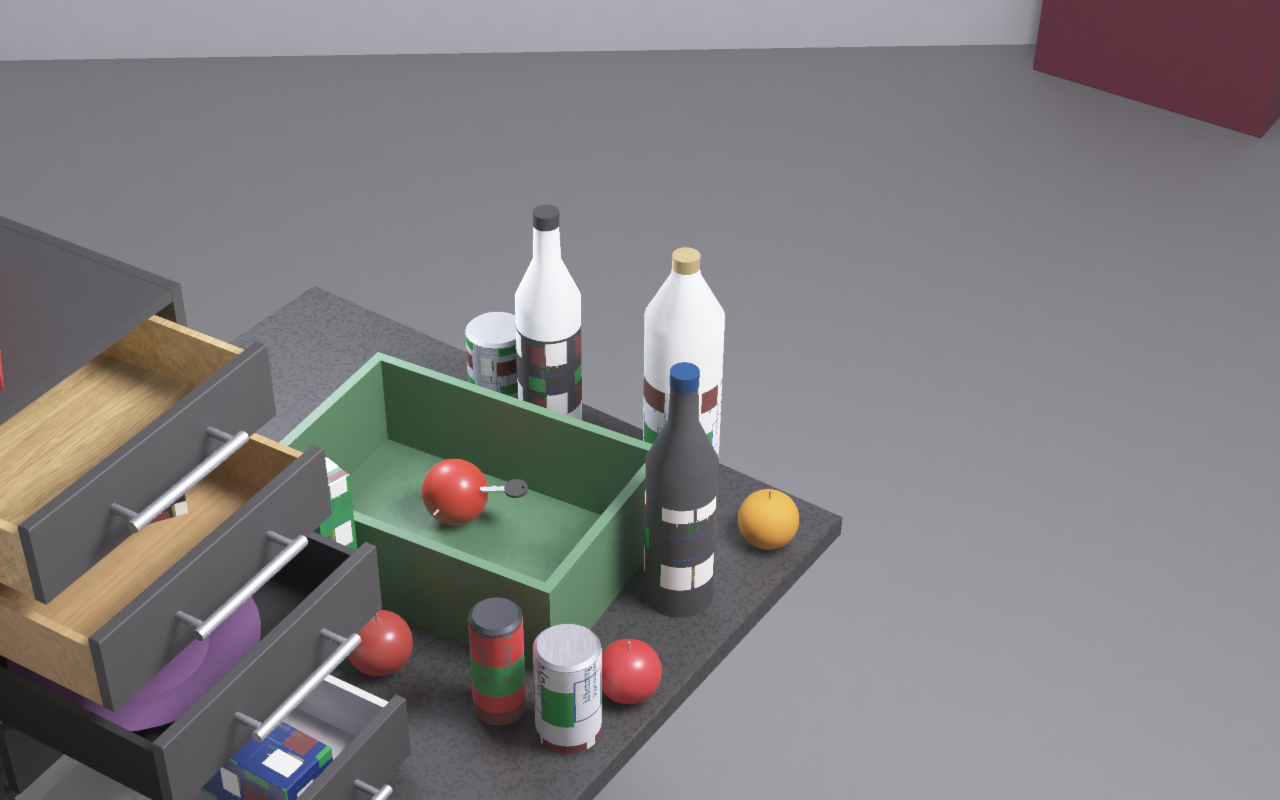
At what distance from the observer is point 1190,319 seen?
400.4 cm

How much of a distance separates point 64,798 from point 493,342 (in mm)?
731

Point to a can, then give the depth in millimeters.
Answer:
[567, 688], 1855 millimeters

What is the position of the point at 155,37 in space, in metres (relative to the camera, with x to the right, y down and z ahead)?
(-1.215, -0.909, 4.846)

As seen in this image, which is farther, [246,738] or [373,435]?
[373,435]

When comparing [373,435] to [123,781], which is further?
[373,435]

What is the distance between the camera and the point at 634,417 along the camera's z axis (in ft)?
12.214

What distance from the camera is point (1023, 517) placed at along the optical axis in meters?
3.499

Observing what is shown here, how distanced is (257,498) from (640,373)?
7.267ft

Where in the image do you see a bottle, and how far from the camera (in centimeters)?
(549, 324), 220.2 centimeters

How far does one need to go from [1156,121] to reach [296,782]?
3447 millimetres

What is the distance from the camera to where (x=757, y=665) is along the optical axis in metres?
3.195

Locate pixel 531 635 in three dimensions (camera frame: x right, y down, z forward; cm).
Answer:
(-11.1, 24.1, 197.6)

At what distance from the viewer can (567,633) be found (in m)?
1.878

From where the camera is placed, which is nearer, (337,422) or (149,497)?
(149,497)

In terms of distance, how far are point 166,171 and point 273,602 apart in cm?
283.9

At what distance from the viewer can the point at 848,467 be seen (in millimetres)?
3608

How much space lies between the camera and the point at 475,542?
2.161 m

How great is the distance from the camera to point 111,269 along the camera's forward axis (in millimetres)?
1735
